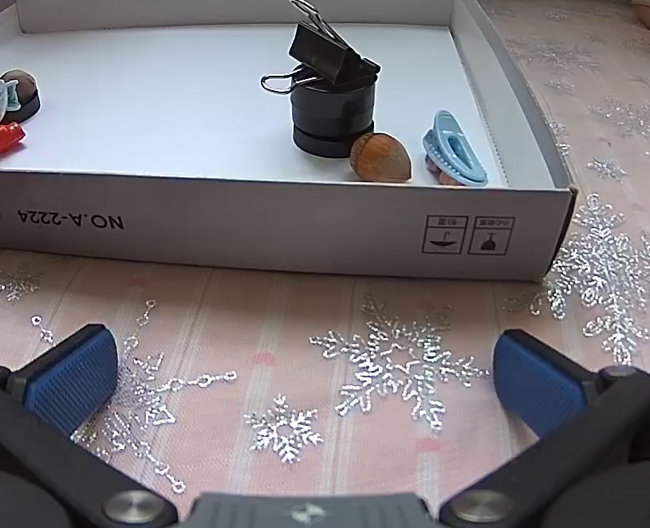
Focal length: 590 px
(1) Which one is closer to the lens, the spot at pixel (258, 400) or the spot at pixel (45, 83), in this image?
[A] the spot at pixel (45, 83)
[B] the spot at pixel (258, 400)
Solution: B
